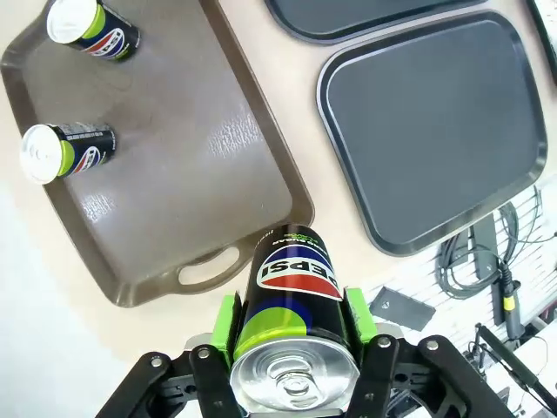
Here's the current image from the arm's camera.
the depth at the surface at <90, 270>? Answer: 34.3 centimetres
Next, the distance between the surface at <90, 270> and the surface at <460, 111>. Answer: 51.8 centimetres
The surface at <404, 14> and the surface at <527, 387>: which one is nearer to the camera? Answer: the surface at <404, 14>
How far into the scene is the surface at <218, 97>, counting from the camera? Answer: 31.7 centimetres
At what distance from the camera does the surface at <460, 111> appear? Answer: 34.8 centimetres
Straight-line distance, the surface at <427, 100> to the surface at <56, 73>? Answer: 46.0 centimetres
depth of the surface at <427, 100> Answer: 34.0 centimetres
